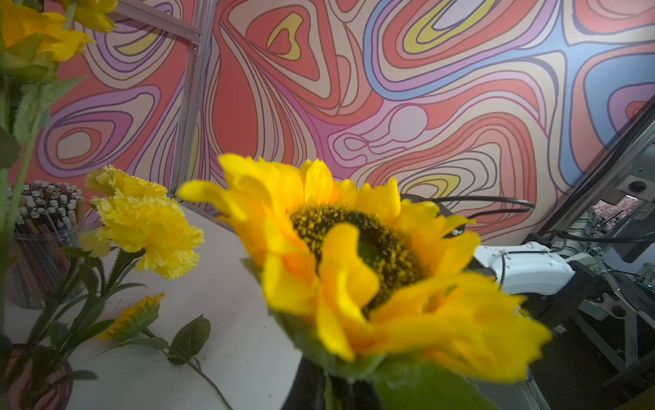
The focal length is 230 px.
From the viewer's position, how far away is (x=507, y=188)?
58.5 centimetres

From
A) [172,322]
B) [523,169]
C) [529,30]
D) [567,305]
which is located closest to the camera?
[567,305]

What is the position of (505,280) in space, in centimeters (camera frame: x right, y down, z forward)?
(22.5, 9.5, 29.3)

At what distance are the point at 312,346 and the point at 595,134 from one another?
2.555ft

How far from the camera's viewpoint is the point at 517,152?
1.818 feet

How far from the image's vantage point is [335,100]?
594 millimetres

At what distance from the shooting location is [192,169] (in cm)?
76.1

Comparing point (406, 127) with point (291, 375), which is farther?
point (406, 127)

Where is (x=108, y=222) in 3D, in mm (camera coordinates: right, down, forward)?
(-136, 12, 141)

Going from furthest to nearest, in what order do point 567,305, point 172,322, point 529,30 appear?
point 529,30
point 172,322
point 567,305

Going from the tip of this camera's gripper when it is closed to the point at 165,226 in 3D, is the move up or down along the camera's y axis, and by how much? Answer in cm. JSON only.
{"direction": "up", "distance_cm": 3.4}

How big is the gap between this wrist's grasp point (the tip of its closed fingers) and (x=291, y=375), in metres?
0.456

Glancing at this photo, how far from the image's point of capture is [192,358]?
0.404 m

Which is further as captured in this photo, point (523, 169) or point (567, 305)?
point (523, 169)

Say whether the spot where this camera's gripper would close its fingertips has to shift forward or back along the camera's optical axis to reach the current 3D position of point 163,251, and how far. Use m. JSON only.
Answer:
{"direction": "forward", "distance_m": 0.058}

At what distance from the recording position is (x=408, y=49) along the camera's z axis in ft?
1.723

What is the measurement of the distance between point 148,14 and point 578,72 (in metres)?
0.910

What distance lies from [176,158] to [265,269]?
0.820 m

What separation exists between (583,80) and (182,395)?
94.8cm

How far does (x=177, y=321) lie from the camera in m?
0.442

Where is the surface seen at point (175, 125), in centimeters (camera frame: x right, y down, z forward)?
(-45.2, -20.9, 67.3)

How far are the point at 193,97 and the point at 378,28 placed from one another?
20.95 inches

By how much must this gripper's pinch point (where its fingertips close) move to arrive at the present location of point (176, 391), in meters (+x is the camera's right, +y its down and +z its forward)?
(-0.243, 0.233, 0.269)

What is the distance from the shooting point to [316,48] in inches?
22.25

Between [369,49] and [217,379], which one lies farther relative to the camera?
[369,49]

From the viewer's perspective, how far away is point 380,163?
2.043 feet

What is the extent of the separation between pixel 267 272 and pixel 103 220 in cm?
14.1
